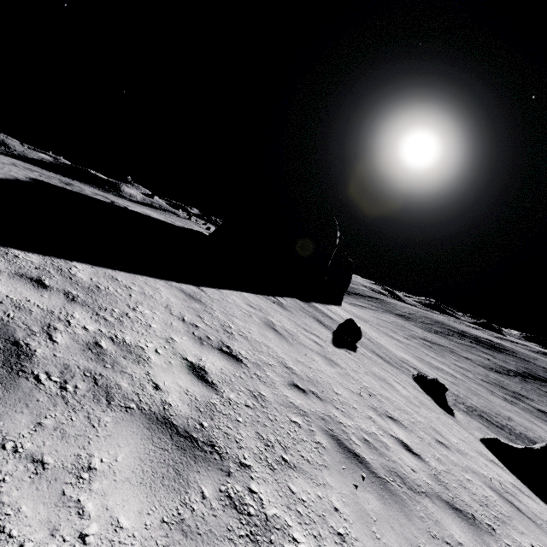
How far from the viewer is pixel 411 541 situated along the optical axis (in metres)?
2.84

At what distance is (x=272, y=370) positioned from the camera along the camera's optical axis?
497 cm

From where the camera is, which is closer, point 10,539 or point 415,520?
point 10,539

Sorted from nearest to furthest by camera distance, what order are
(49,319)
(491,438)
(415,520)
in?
(49,319)
(415,520)
(491,438)

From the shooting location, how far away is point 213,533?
6.08ft

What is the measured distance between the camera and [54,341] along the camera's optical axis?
8.77ft

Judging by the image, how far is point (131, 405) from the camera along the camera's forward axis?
2.47 m

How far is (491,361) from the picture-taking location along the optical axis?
1645 inches

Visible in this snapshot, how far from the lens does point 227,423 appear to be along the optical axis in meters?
2.99

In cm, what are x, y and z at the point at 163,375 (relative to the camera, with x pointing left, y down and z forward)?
(126, 117, 313)

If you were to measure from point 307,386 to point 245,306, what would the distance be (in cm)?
366

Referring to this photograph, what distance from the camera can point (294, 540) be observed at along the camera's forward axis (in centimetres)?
213

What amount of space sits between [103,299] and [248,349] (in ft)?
8.53

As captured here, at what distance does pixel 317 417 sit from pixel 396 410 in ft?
11.9

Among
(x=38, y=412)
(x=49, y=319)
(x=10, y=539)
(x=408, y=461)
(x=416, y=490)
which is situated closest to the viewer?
(x=10, y=539)

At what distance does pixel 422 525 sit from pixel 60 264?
19.6 feet

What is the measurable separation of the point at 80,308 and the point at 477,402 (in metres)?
23.6

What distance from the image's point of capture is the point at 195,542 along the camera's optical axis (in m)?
1.74

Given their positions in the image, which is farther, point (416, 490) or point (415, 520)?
point (416, 490)

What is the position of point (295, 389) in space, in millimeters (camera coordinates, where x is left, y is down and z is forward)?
(-379, 2016, 4762)

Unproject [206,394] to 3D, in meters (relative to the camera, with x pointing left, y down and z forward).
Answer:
(0.80, 1.44, 3.26)

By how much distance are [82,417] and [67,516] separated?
717 millimetres
